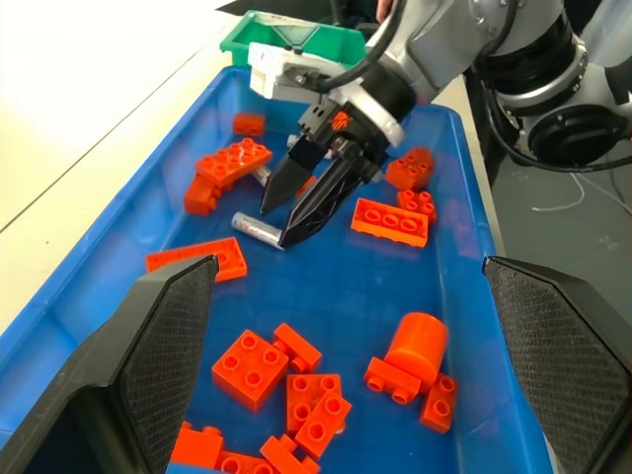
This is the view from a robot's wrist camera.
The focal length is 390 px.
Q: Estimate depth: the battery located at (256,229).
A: Approximately 28.9 centimetres.
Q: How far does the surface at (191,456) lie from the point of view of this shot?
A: Approximately 18.1 centimetres.
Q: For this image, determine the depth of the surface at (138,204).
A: Approximately 24.5 centimetres.
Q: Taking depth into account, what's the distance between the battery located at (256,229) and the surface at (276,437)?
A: Approximately 14.3 centimetres.
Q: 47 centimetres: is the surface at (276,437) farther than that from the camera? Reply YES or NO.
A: NO.
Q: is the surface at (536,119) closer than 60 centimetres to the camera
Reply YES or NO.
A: YES.
